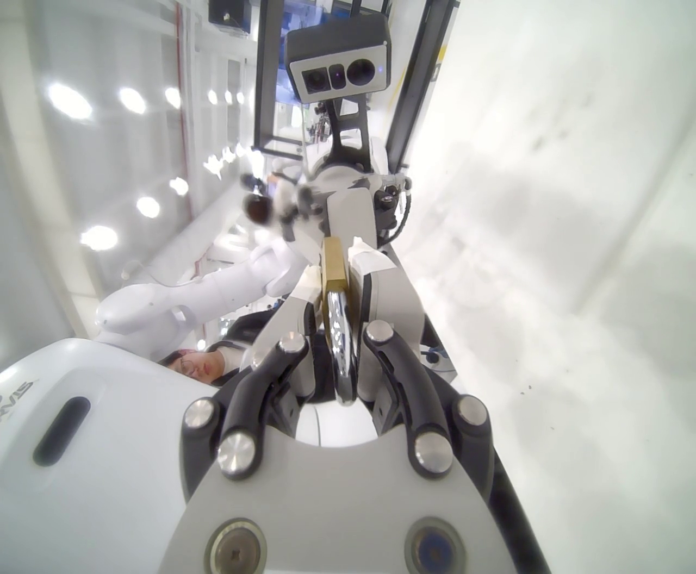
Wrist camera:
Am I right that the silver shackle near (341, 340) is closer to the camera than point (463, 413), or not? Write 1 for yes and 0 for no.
0

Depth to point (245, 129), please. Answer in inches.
217.0 in

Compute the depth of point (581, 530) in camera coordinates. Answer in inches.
5.6 in

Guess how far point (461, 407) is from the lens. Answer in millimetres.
71 mm

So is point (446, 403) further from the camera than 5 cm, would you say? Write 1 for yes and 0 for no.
1

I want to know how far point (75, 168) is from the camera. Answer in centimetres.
309.7 cm

